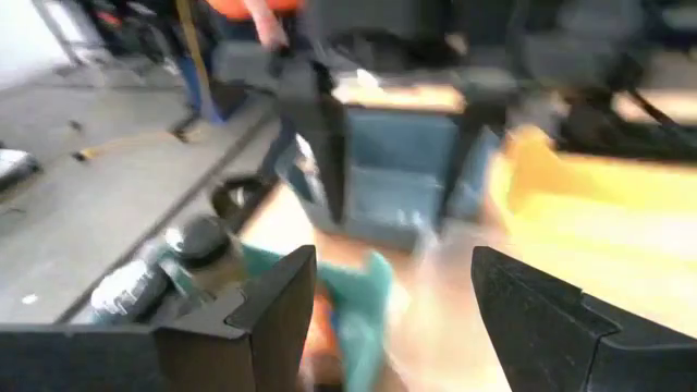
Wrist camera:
Measured across, the black lid comes to 4 cm.
